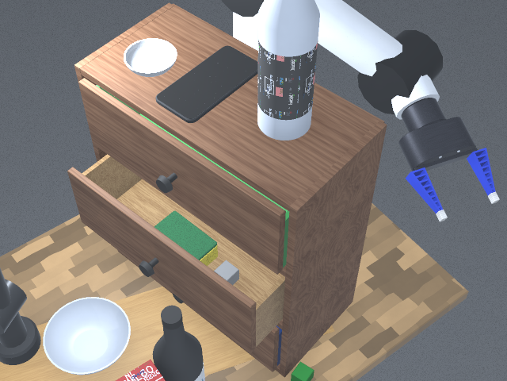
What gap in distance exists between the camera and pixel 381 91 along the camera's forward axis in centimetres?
125.7

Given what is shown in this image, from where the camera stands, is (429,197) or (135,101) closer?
(135,101)

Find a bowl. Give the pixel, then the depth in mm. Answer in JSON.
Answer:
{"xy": [150, 57], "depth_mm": 1159}

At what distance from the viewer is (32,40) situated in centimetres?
288.5

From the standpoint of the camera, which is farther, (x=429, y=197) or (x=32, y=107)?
(x=32, y=107)

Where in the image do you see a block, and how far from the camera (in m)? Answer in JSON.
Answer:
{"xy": [228, 272], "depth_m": 1.242}

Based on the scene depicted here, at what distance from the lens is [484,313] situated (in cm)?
212.7

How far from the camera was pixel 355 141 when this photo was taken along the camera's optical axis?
1052mm

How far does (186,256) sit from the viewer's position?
1131 millimetres

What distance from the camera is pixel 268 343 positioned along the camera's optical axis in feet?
4.14

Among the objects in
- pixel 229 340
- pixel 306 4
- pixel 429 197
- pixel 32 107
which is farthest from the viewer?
pixel 32 107

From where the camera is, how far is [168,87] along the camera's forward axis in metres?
1.11

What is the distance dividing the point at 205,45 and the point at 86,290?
1.818ft

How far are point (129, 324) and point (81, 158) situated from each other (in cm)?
124.4

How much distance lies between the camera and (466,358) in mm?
2038

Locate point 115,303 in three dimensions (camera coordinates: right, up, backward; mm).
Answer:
(-252, -206, -1382)

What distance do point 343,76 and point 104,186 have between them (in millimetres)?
1602

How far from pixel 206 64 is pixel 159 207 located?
329mm

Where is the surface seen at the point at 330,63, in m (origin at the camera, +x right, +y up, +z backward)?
(0.286, 0.472, -2.806)
